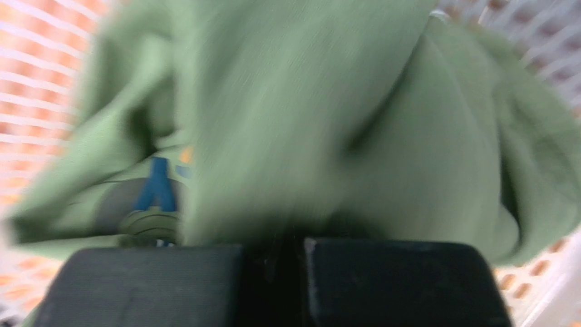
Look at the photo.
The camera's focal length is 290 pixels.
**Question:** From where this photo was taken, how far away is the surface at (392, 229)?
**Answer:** 8.4 centimeters

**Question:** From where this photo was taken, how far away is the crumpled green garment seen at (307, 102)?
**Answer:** 7.8 centimeters

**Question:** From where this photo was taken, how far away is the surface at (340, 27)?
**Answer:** 8.4 centimeters

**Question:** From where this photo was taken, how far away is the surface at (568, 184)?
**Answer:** 11.7 centimeters

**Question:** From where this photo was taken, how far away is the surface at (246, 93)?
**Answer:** 7.9 centimeters

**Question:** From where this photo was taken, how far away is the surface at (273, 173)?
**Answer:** 7.5 centimeters

